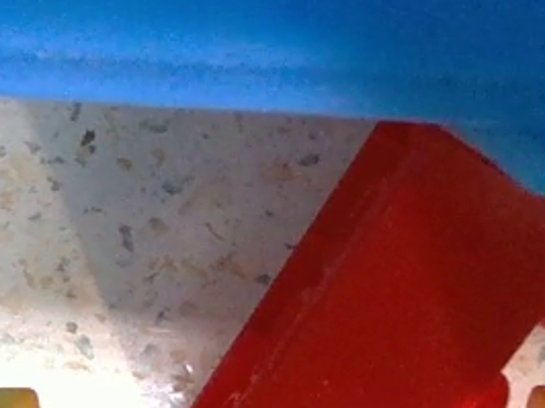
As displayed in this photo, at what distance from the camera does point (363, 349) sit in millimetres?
78

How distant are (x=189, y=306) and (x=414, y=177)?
5.0 cm

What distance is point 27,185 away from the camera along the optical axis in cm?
11.0

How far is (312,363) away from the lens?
7.9 cm

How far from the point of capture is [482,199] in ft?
0.238

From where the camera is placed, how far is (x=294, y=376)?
7.9 cm

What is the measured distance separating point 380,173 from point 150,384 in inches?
1.83

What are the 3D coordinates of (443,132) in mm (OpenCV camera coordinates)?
(15, -6, 71)

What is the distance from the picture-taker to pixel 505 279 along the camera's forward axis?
0.244ft

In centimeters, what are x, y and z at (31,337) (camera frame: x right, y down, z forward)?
(-3.4, 1.9, 11.6)

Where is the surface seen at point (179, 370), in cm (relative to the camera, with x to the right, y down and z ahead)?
(-1.3, 2.3, 11.5)

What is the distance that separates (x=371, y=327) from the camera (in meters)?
0.077

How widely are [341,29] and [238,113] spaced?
5.9 cm

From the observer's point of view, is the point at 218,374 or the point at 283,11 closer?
the point at 283,11

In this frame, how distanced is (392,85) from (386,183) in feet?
0.093

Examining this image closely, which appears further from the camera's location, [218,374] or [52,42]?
[218,374]

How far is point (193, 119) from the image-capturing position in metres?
0.105

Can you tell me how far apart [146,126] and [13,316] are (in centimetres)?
3.5

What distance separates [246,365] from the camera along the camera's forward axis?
0.345 feet

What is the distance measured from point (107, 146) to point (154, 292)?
0.021 metres

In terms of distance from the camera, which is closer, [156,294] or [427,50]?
[427,50]
